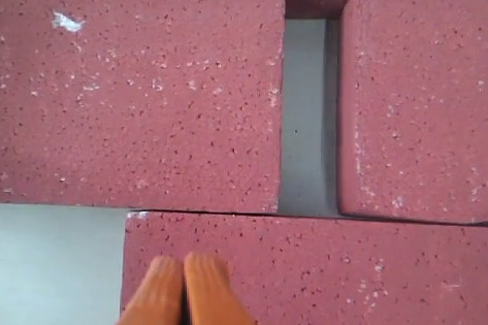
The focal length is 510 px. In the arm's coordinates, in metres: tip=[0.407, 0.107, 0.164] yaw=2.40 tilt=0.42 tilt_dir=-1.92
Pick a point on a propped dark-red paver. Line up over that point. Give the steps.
Propped dark-red paver: at (394, 313)
Going straight down, the gripper lands at: (227, 230)
Offset right in the image ≈ 0.079 m
Offset up in the image ≈ -0.036 m
Image right, in the arm's axes = (cos(yaw), sin(yaw)) = (cos(2.40), sin(2.40)) = (-0.737, 0.675)
Image up, in the arm's axes = (-sin(yaw), cos(yaw)) = (-0.675, -0.737)
Move = offset right · image right + offset up · image up = 0.079 · (-0.737, 0.675) + (-0.036) · (-0.675, -0.737) = (-0.034, 0.080) m
New position = tip + move = (0.407, 0.107) + (-0.034, 0.080) = (0.373, 0.187) m
Distance to move = √((-0.034)² + 0.080²) = 0.087 m
Already lined up (within 0.02 m)? 0.087 ≥ 0.02, so no
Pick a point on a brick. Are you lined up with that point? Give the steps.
Brick: at (429, 112)
Going straight down, the gripper lands at: (227, 230)
Offset right in the image ≈ 0.097 m
Offset up in the image ≈ 0.059 m
Image right, in the arm's axes = (cos(yaw), sin(yaw)) = (cos(2.40), sin(2.40)) = (-0.737, 0.675)
Image up, in the arm's axes = (-sin(yaw), cos(yaw)) = (-0.675, -0.737)
Move = offset right · image right + offset up · image up = 0.097 · (-0.737, 0.675) + 0.059 · (-0.675, -0.737) = (-0.111, 0.022) m
New position = tip + move = (0.407, 0.107) + (-0.111, 0.022) = (0.296, 0.129) m
Distance to move = √((-0.111)² + 0.022²) = 0.113 m
Lined up (within 0.02 m)? 0.113 ≥ 0.02, so no
